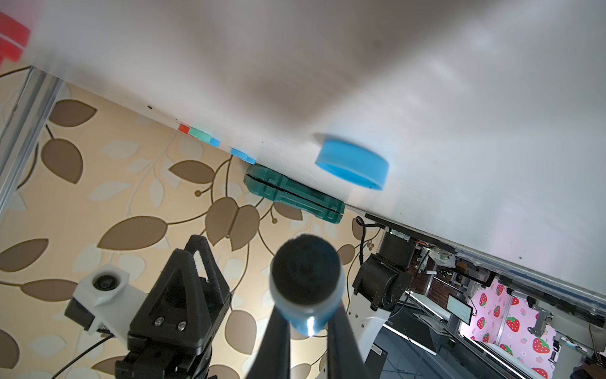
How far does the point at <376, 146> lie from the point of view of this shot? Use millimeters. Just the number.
62
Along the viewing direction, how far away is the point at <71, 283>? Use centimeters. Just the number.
48.3
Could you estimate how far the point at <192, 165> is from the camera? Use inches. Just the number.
22.2
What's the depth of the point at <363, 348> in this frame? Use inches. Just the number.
15.5
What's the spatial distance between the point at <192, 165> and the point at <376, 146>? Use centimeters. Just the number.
60.1
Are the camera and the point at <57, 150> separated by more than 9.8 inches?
yep
